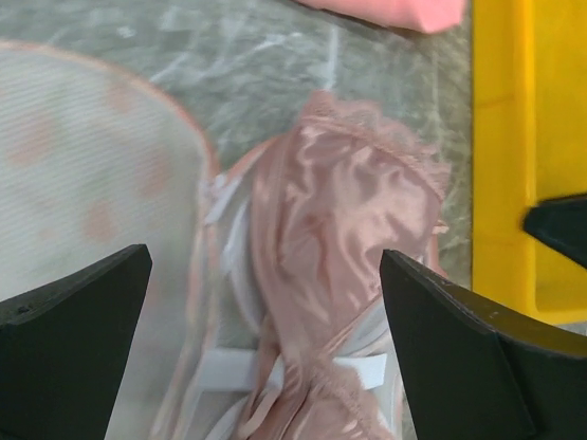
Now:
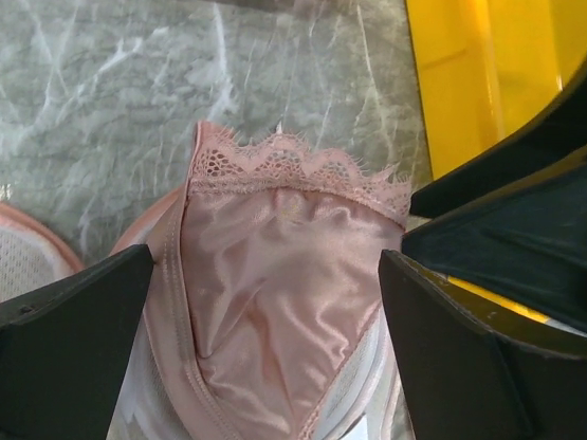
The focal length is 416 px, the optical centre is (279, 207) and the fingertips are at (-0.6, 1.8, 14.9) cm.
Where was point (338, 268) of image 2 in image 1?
[386, 217]
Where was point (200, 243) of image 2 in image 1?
[298, 155]
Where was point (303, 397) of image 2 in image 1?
[342, 310]
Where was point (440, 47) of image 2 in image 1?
[493, 91]
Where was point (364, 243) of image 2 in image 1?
[409, 203]
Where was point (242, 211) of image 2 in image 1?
[331, 142]
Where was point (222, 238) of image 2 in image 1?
[313, 157]
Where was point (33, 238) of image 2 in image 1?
[195, 136]
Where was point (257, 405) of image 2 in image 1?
[311, 295]
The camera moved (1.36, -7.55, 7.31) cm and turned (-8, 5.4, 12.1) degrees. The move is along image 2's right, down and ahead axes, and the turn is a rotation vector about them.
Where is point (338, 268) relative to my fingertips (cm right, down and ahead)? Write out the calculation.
Match in image 1: (386, 217)
Lens distortion: small
With the camera's turn undone = (386, 217) rotated by (8, -5.4, -12.1) degrees = (340, 141)
Parallax in y = 141 - 268 = -127 px
Pixels from centre = 141 - 207 = -66 px
Depth = (focal length · move down - pixels from centre · move ahead) / parallax = (416 · (-7.55) - (-66) · 7.31) / (-127) = (-3140.8 - (-482.46)) / (-127) = -2658.34 / (-127) = 20.9 cm
Right of the camera = (x - centre x) · depth / focal length = (338 - 279) · 20.9 / 416 = 3.0 cm
Down from the camera = (y - centre y) · depth / focal length = (268 - 207) · 20.9 / 416 = 3.1 cm
From the fingertips = (right, down, depth) - fingertips = (3.0, 3.1, 20.9) - (-0.6, 1.8, 14.9) = (3.6, 1.3, 6.0) cm
Is that point where the fingertips would close? no
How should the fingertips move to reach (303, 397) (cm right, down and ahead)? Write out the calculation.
Match in image 1: (342, 310)
Lens distortion: small
With the camera's turn undone = (342, 310) rotated by (8, -5.4, -12.1) degrees = (315, 239)
Parallax in y = 239 - 397 = -158 px
Pixels from centre = 239 - 207 = 32 px
Depth = (focal length · move down - pixels from centre · move ahead) / parallax = (416 · (-7.55) - 32 · 7.31) / (-158) = (-3140.8 - 233.92) / (-158) = -3374.72 / (-158) = 21.4 cm
Right of the camera = (x - centre x) · depth / focal length = (303 - 279) · 21.4 / 416 = 1.2 cm
Down from the camera = (y - centre y) · depth / focal length = (397 - 207) · 21.4 / 416 = 9.8 cm
From the fingertips = (right, down, depth) - fingertips = (1.2, 9.8, 21.4) - (-0.6, 1.8, 14.9) = (1.8, 8.0, 6.5) cm
Is that point where the fingertips would close? no
